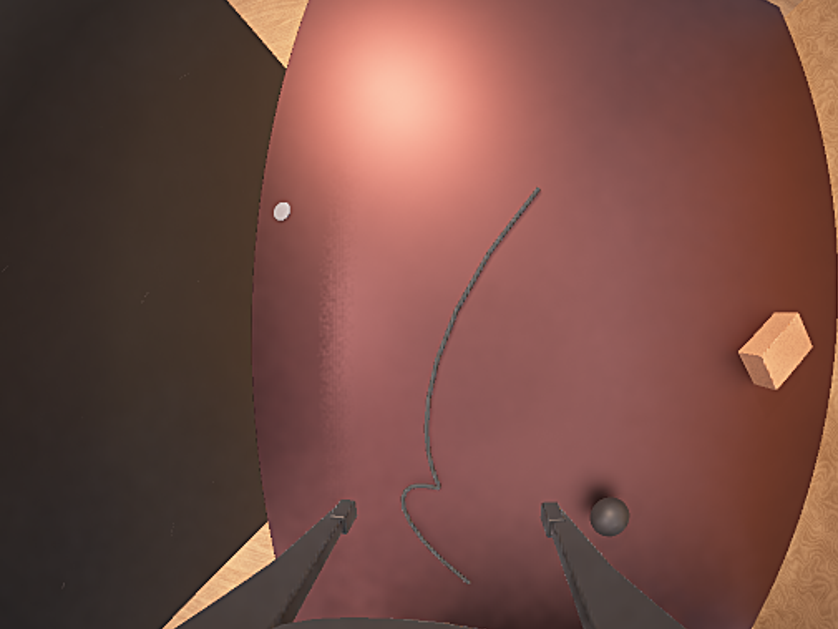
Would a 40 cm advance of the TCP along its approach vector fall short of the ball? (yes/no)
no
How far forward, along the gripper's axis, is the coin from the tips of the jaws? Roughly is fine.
approximately 23 cm
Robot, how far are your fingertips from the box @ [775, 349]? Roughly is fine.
approximately 38 cm
